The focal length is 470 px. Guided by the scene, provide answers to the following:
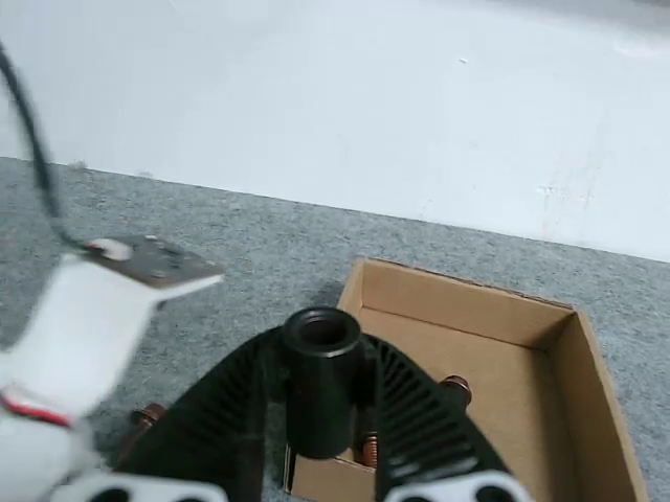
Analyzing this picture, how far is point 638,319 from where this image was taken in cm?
38.6

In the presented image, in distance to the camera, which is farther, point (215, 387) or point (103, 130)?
point (103, 130)

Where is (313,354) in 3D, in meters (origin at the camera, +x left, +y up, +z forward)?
(0.007, -0.022, 0.101)

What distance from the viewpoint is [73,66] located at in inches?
16.05

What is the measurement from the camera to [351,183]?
45.8 cm

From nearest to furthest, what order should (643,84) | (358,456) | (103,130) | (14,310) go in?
(358,456) → (14,310) → (643,84) → (103,130)

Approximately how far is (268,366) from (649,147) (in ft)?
1.482

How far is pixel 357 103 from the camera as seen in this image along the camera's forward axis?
41.7cm

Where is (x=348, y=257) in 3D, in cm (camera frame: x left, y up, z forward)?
(0.0, -0.6, 39.6)

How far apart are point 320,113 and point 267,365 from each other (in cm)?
35.0

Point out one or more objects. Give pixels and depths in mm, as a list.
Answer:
- black sleeve [318, 382]: 104 mm
- cardboard box [586, 375]: 273 mm

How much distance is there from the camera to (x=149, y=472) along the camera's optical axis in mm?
73

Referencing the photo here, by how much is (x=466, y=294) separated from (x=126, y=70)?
0.340 meters

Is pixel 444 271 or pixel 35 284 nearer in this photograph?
pixel 35 284

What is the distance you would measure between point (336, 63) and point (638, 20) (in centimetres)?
24.4

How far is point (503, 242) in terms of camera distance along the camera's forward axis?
0.464 m

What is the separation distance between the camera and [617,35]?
1.255 ft

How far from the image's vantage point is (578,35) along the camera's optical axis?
0.384 m
